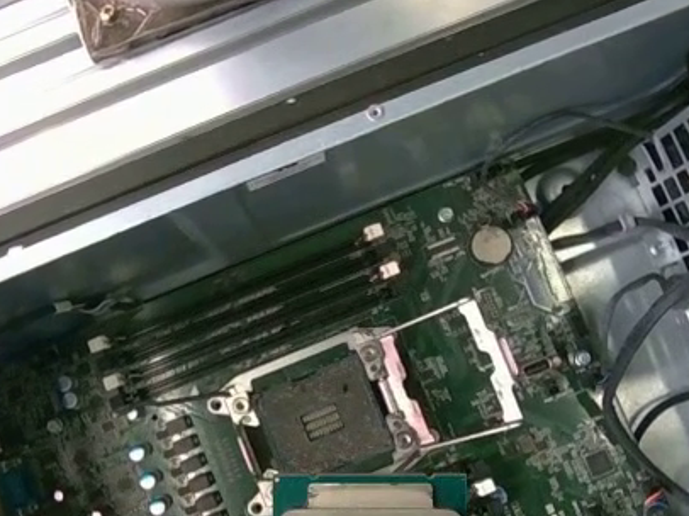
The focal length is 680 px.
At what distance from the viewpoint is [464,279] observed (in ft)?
1.140

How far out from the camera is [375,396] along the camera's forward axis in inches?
13.16

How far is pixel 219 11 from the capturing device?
39.1cm

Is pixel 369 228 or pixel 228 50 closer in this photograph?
pixel 369 228

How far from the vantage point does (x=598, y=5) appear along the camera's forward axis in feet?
0.691

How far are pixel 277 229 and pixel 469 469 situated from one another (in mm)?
149

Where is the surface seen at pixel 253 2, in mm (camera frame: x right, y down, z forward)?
(-52, -146, 398)

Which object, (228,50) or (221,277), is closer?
(221,277)

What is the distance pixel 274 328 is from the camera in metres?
0.342

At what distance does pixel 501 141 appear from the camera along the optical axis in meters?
0.325

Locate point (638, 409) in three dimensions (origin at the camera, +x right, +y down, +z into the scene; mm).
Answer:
(154, 80, 349)

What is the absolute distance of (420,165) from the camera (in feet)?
1.031

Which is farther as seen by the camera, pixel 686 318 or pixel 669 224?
pixel 669 224

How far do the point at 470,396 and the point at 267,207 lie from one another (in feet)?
0.470

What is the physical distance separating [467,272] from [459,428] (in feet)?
0.261

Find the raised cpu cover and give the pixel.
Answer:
(498, 357)

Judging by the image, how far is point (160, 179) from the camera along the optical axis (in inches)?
7.97

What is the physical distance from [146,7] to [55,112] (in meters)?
0.079
